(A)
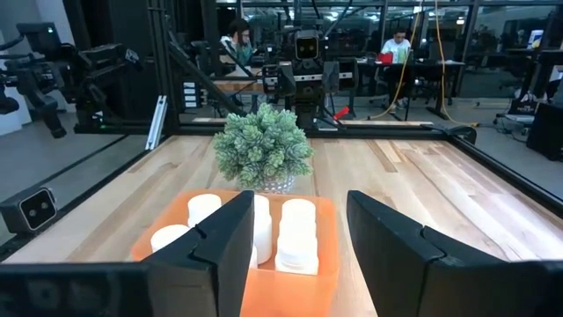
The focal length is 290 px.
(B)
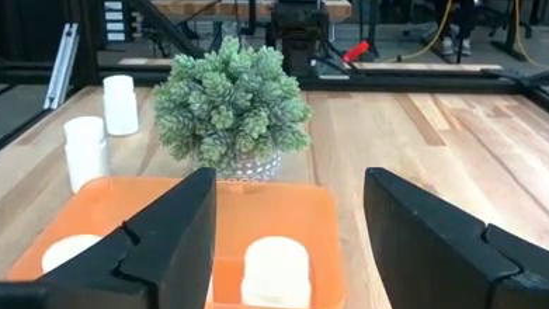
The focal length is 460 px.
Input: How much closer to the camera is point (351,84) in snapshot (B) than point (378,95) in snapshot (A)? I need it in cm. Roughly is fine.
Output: 302 centimeters
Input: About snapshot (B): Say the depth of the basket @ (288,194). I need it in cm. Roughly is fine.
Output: 35 centimeters
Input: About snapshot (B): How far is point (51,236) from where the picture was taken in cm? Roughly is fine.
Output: 28 centimeters
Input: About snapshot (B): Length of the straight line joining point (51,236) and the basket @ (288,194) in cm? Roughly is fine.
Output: 16 centimeters
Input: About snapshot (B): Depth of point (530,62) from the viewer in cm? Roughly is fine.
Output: 363 centimeters
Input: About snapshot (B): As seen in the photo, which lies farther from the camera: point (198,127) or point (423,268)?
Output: Point (198,127)
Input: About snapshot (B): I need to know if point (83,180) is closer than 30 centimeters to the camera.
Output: No
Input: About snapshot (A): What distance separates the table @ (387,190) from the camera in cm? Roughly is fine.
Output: 50 centimeters
